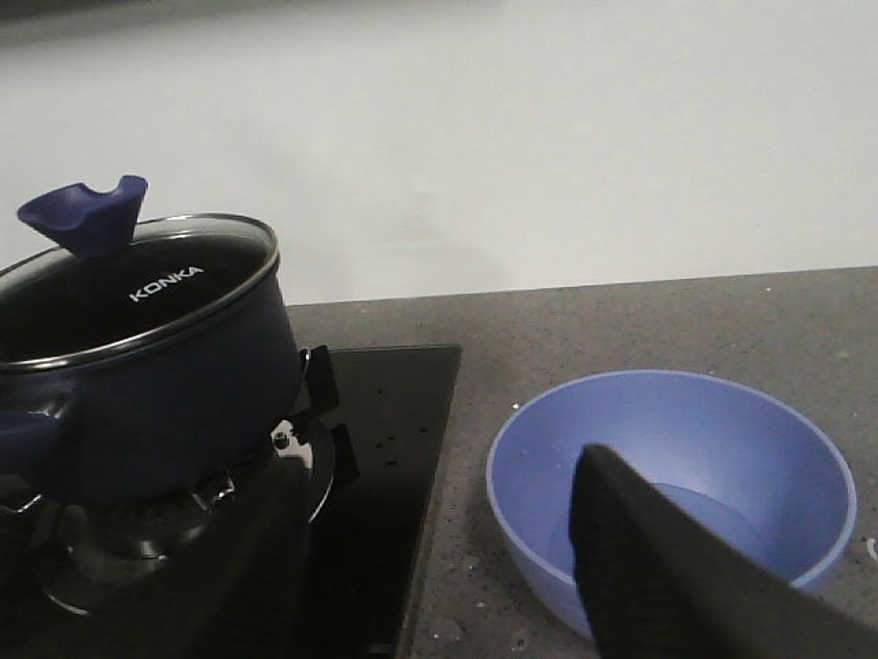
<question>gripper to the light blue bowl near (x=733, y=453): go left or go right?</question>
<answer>right</answer>
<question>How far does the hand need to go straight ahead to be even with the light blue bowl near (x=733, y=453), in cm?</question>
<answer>approximately 19.3 centimeters</answer>
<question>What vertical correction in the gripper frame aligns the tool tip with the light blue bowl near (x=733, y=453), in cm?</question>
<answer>11.3 centimeters down</answer>
